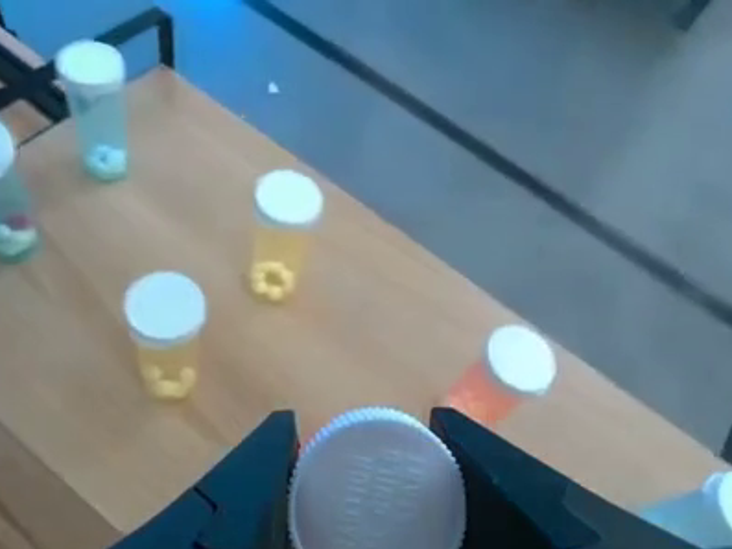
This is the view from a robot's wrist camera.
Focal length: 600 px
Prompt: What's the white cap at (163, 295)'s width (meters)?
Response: Roughly 0.03 meters

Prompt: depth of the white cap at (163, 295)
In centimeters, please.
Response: Roughly 20 centimeters

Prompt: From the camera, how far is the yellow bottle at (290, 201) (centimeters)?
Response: Roughly 23 centimeters

